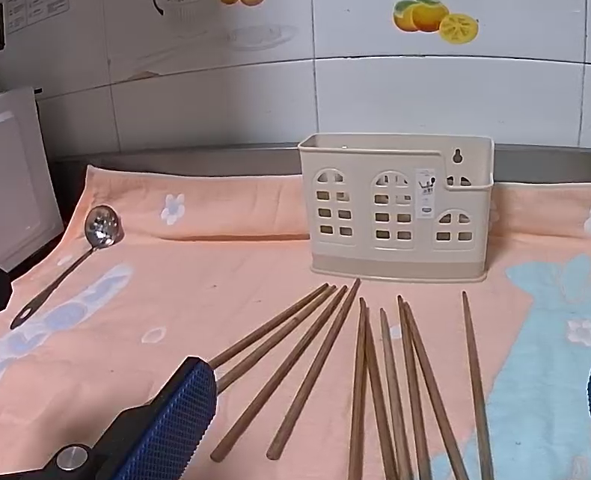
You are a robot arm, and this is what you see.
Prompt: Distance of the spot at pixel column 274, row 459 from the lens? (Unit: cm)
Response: I'd estimate 29.0 cm.

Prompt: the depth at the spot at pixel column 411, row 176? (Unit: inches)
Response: 16.7 in from the camera.

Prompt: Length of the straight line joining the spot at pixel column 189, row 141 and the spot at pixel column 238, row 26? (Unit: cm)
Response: Best guess: 17.8 cm.

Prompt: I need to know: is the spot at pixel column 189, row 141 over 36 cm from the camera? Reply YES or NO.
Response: YES

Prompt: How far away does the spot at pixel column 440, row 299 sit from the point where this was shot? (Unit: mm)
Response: 438 mm or so.

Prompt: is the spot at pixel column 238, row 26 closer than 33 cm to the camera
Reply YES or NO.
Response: NO

